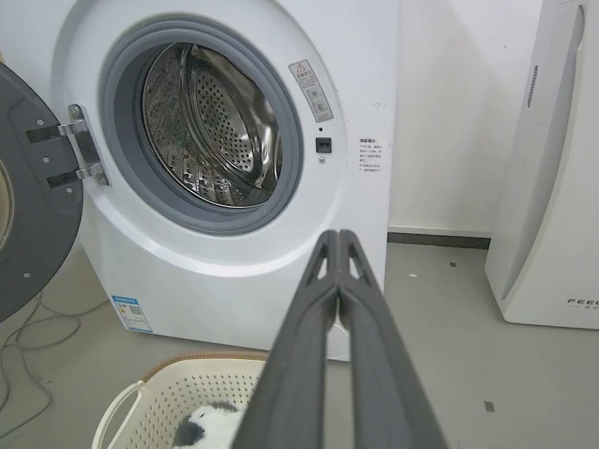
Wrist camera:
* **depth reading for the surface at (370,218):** 46cm
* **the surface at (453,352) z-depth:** 65cm
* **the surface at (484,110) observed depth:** 76cm
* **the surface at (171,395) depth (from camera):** 55cm
